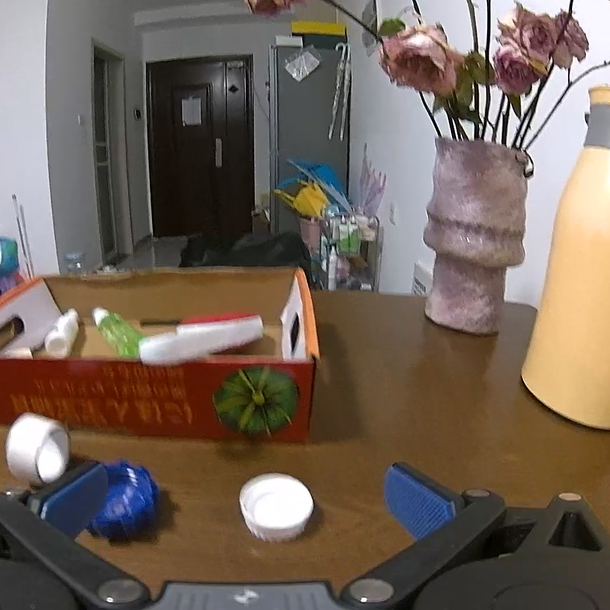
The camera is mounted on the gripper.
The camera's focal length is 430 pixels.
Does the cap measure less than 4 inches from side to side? Yes
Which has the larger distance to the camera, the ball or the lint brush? The lint brush
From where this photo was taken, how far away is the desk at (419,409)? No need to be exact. Approx. 14 inches
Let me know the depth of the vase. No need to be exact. Approx. 17 inches
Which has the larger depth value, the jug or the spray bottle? The spray bottle
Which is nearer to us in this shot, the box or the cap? The cap
